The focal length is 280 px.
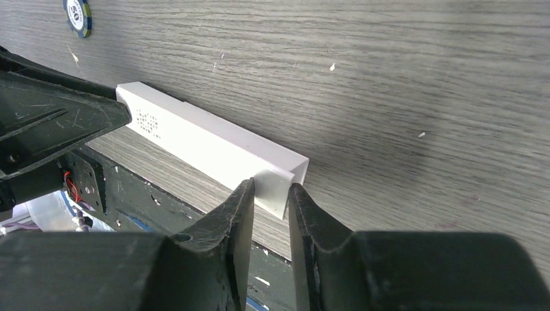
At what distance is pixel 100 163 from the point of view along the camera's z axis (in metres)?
0.32

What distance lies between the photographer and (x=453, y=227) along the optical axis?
0.12 metres

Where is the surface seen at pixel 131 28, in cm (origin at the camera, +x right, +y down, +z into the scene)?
(-10.8, -9.5, 20.7)

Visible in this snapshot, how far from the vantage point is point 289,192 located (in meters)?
0.13

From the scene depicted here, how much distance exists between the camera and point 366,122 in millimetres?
130

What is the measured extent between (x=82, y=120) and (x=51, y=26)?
0.17 m

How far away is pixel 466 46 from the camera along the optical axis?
0.331 ft

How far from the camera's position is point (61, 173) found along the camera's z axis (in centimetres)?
34.9

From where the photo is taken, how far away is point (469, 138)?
10.9 centimetres

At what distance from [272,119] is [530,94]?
0.11 meters

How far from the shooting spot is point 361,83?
0.414 feet

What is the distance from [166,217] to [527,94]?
0.892 feet

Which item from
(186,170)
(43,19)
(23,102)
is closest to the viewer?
(23,102)

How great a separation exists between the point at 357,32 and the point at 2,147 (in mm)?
216

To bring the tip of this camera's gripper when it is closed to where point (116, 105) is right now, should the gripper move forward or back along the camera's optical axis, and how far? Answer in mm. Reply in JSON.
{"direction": "forward", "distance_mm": 43}

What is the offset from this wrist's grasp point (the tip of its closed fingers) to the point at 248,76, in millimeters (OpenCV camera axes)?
(-13, -63, 11)

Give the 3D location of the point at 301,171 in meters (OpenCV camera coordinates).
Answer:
(0.014, 0.008, 0.151)

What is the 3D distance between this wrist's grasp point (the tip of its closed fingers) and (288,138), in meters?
0.03

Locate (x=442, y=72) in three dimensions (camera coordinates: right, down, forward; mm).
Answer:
(64, -33, 107)

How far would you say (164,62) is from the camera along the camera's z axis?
0.20 m

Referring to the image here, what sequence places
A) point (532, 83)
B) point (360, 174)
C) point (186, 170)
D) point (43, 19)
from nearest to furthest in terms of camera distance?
1. point (532, 83)
2. point (360, 174)
3. point (186, 170)
4. point (43, 19)

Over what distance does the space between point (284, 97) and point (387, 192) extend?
0.07 meters

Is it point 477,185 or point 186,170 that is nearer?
point 477,185

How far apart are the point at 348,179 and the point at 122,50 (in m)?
0.20

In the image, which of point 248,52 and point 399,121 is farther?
point 248,52

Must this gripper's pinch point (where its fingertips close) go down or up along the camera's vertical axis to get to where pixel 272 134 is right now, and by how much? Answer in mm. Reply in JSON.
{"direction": "up", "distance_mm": 30}
